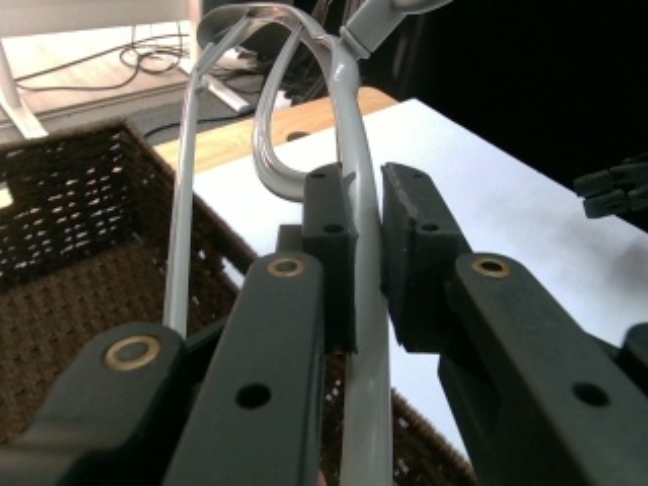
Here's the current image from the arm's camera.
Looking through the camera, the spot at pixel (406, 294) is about 8.9 cm away.
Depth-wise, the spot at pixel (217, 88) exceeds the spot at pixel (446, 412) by 161.4 cm.
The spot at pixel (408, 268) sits 8.8 cm from the camera.
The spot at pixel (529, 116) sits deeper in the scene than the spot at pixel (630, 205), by 61.3 cm.
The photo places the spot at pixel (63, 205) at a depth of 36.2 cm.
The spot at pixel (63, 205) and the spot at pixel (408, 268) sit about 36.0 cm from each other.
